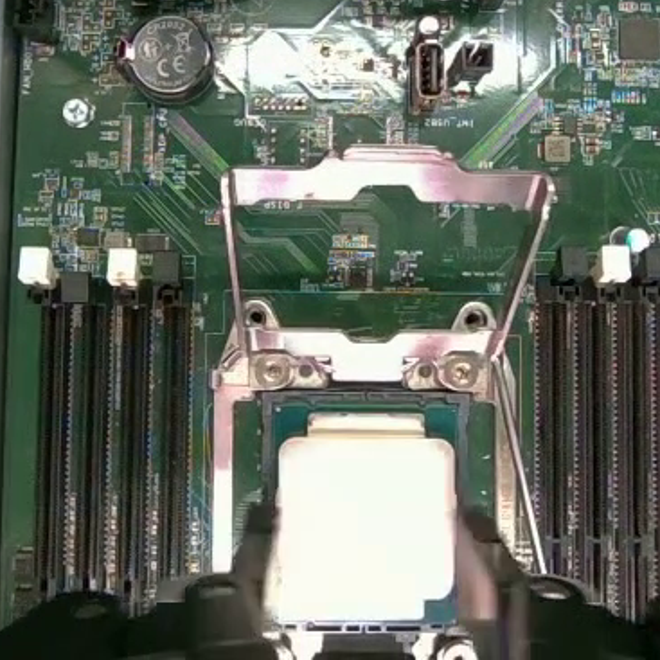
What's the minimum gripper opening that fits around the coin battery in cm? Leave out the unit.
2.3

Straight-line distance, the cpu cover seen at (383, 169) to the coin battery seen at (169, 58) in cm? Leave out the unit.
7.9

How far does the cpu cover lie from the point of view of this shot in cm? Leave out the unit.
12.7

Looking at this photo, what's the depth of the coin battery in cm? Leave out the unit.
17.9

